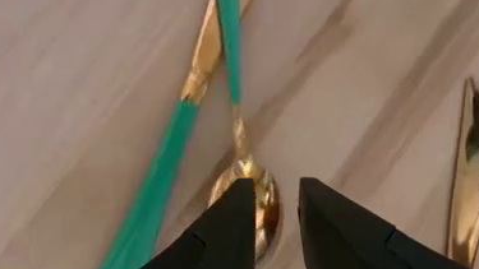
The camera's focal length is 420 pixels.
Q: Is the direct distance between the spoon @ (233, 64) and the gripper's fingertips over 4 centimetres?
a: No b: Yes
A: b
Q: Is rightward gripper motion going to take it toward the knife @ (208, 35)?
a: Yes b: No
A: b
Q: Would the fingertips overshoot the knife @ (208, 35) if the gripper advanced 5 centimetres?
a: Yes b: No
A: b
